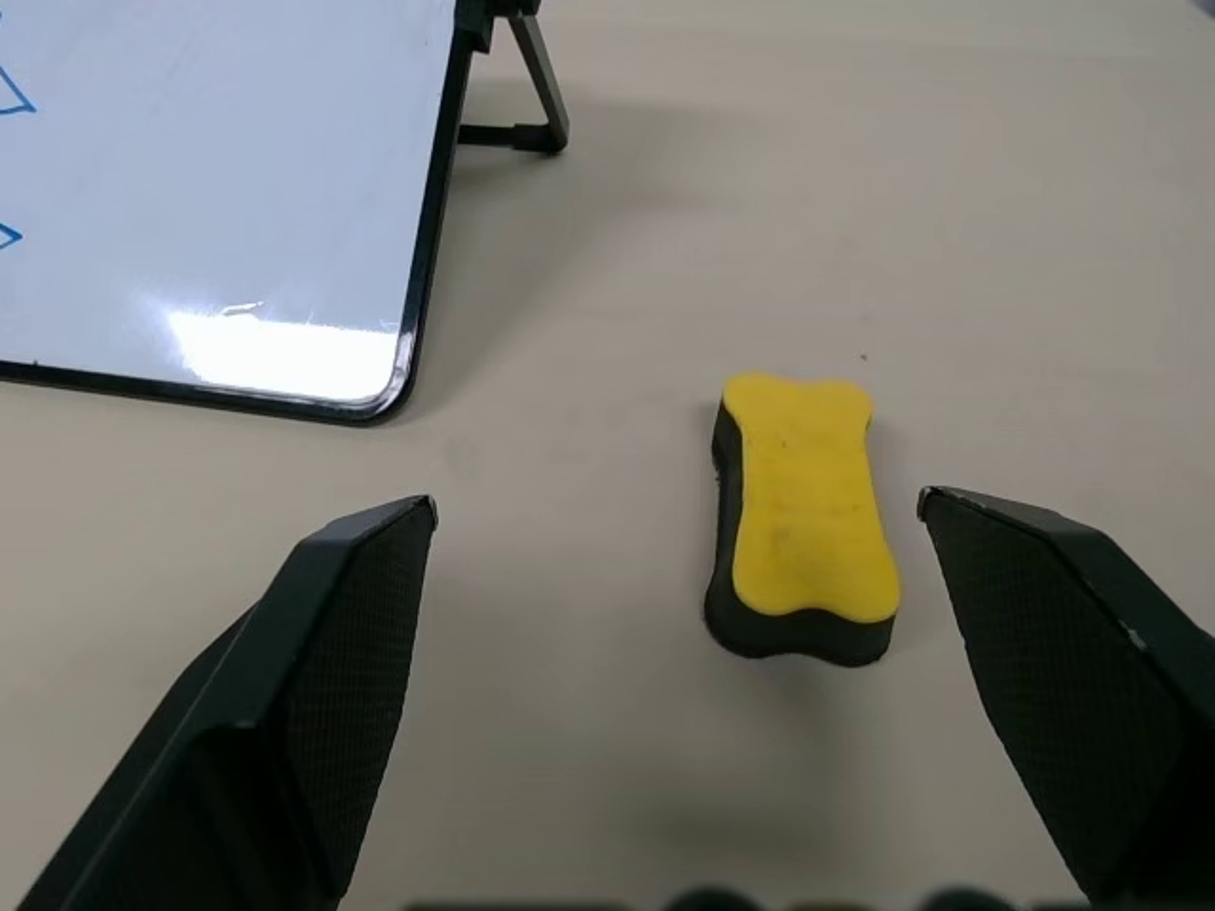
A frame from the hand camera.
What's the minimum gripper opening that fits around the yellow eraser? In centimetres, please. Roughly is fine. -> Close to 3 centimeters.
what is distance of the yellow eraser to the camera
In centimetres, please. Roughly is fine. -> 15 centimeters or so.
